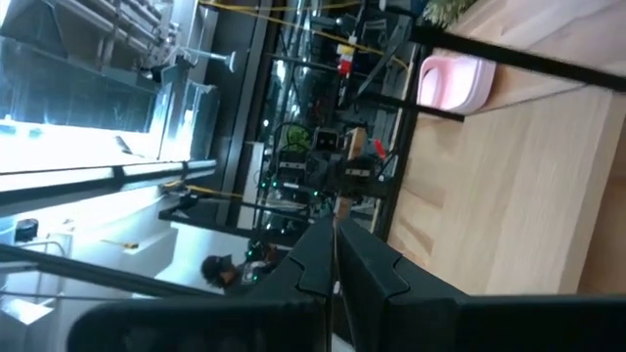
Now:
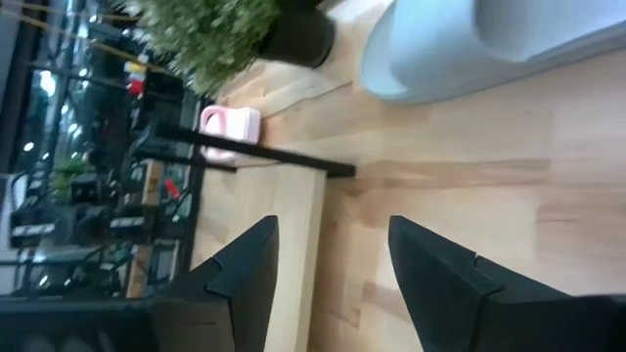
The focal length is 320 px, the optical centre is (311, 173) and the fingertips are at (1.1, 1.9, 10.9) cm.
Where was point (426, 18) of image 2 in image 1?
out of view
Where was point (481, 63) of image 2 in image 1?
out of view
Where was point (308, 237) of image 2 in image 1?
[588, 183]
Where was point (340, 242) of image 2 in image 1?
out of view
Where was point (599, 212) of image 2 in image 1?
out of view
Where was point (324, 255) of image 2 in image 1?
[603, 221]
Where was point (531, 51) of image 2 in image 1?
out of view
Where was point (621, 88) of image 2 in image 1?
out of view
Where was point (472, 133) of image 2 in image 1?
out of view
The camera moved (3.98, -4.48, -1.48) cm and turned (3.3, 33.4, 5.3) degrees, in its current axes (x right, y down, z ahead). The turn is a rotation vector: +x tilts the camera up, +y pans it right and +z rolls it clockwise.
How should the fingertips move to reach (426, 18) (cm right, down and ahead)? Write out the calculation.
In image 1: out of view, so can't triangulate
Depth by eye: about 18.2 cm
Right of the camera = (x - centre x) * depth / focal length = (426 - 311) * 18.2 / 320 = 6.5 cm
Down from the camera = (y - centre y) * depth / focal length = (18 - 173) * 18.2 / 320 = -8.8 cm
From the fingertips = (right, down, depth) - fingertips = (6.5, -8.8, 18.2) - (1.1, 1.9, 10.9) = (5.4, -10.7, 7.3) cm
Between the fingers? no
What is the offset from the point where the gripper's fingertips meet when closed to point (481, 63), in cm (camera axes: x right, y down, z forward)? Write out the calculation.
In image 1: out of view, so can't triangulate
Depth by eye: about 17.3 cm
Right of the camera = (x - centre x) * depth / focal length = (481 - 311) * 17.3 / 320 = 9.2 cm
Down from the camera = (y - centre y) * depth / focal length = (63 - 173) * 17.3 / 320 = -5.9 cm
From the fingertips = (right, down, depth) - fingertips = (9.2, -5.9, 17.3) - (1.1, 1.9, 10.9) = (8.1, -7.8, 6.4) cm
Between the fingers? no
